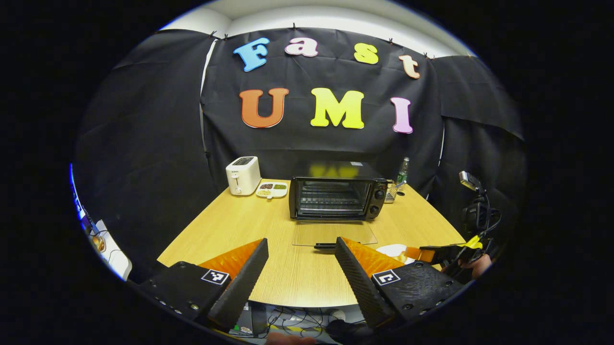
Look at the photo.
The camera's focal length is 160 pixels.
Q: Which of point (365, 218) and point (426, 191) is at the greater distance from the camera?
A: point (426, 191)
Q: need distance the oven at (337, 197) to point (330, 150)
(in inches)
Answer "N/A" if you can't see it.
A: 16.6
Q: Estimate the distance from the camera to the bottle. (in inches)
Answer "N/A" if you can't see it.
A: 28.4
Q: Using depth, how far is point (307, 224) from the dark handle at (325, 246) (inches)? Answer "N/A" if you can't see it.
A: 5.4
